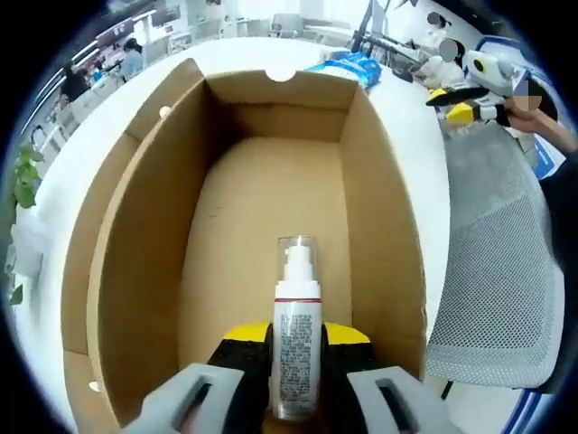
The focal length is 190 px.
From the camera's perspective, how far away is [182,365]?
0.113 meters

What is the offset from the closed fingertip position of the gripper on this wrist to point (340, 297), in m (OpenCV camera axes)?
(0.039, 0.002, 0.027)

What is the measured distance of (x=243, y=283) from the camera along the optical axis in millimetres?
147

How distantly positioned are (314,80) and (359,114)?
5.4 cm

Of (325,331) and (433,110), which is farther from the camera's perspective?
(433,110)

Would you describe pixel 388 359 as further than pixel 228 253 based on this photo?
No

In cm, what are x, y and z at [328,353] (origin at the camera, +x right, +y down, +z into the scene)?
(1.4, 5.3, 7.2)

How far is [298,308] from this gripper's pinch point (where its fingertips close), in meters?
0.029

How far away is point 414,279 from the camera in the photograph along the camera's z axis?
72mm

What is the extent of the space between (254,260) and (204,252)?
4.6 centimetres

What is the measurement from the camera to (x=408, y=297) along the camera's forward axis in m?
0.075

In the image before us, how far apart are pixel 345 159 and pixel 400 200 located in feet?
0.378

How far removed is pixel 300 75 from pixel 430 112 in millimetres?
433

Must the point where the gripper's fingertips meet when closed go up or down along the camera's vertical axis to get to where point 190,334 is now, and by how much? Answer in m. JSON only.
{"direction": "down", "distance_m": 0.032}

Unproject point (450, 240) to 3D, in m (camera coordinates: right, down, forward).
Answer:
(0.202, 0.006, 0.192)

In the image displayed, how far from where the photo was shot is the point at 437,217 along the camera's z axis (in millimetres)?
197

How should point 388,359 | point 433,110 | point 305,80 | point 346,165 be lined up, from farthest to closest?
point 433,110 > point 346,165 > point 305,80 > point 388,359

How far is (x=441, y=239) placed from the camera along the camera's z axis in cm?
18.6

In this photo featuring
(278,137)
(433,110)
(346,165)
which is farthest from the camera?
(433,110)

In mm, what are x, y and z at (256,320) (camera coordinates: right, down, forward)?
(-32, 67, 138)

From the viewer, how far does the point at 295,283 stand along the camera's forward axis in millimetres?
105

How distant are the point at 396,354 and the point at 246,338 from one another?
0.077m

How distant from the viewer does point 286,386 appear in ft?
0.253

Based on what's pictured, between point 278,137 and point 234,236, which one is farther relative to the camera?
point 278,137

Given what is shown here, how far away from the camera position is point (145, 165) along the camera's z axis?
86 millimetres

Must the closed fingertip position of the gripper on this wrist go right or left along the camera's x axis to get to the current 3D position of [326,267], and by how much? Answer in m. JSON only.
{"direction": "right", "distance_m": 0.027}

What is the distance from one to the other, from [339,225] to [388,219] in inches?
3.00
